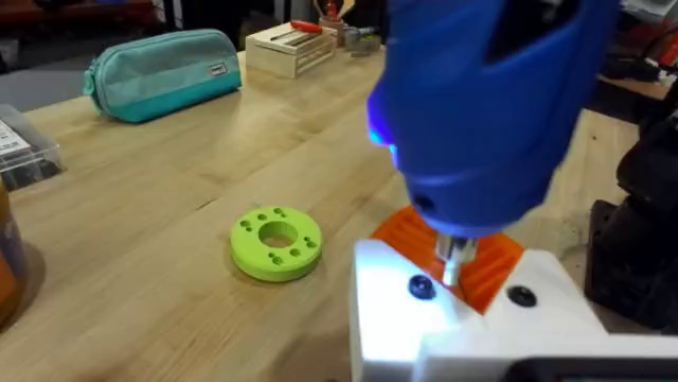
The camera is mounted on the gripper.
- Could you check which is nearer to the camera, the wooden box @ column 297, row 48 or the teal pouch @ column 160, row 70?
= teal pouch
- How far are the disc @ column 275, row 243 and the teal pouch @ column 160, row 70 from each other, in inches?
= 12.8
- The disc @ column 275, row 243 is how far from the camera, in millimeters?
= 379
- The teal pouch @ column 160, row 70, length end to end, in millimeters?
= 222
